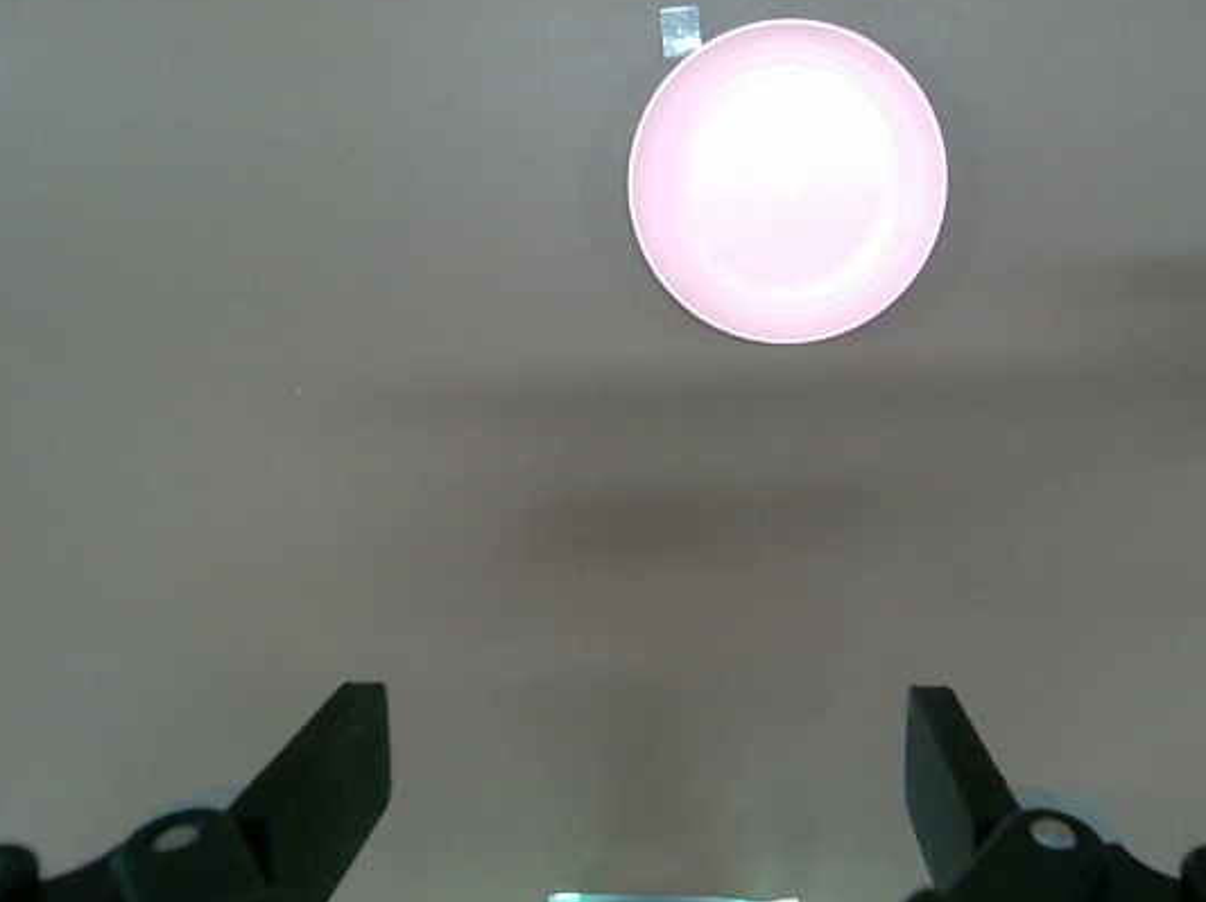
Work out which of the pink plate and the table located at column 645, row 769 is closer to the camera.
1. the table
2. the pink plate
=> 2
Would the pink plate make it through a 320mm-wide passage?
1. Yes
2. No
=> 1
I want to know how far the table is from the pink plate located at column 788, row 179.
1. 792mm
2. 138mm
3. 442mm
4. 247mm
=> 3
